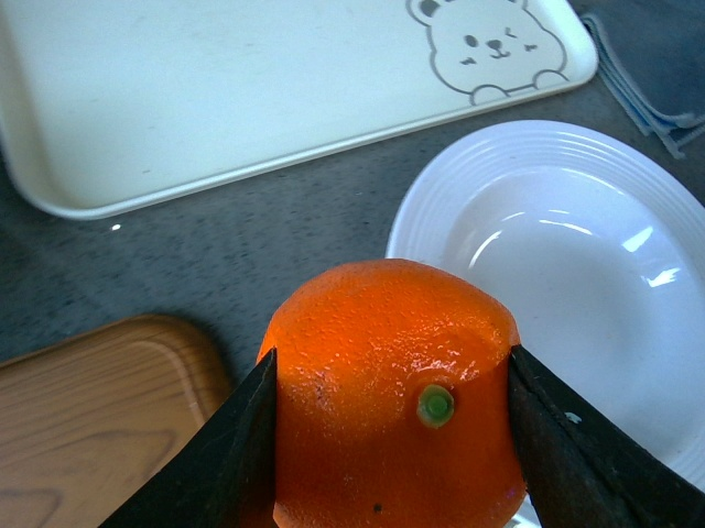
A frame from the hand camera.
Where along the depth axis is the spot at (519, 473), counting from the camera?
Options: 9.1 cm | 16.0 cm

9.1 cm

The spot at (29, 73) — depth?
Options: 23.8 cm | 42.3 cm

23.8 cm

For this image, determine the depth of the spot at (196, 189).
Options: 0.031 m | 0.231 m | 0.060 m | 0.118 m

0.231 m

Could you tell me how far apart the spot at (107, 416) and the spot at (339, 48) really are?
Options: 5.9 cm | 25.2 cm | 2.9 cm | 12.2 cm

25.2 cm

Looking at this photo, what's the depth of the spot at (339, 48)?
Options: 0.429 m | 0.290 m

0.290 m

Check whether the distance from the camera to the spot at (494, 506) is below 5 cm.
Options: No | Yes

No

